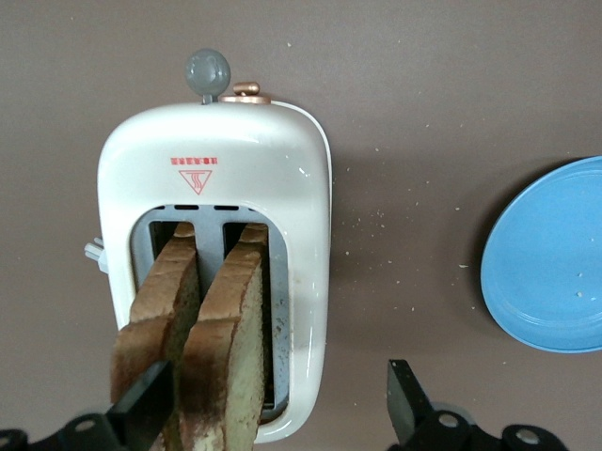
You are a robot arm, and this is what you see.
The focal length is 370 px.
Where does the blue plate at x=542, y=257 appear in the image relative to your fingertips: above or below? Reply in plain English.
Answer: The blue plate at x=542, y=257 appears above the fingertips in the image.
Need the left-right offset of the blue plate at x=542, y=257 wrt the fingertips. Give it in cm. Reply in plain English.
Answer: Taken left-right from the claw, the blue plate is located 24.3 cm to the right.
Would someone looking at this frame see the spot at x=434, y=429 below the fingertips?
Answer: Yes.
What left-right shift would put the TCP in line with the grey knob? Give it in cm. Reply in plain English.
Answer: The off-center distance of the grey knob from the gripper centerline is 3.9 cm to the left.
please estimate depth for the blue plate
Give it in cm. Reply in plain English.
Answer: The camera sees the blue plate at a depth of 35.4 cm.
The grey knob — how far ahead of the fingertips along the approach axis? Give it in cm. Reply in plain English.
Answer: Only counting the approach direction, the grey knob is forward of the fingertip plane by 3.4 cm.
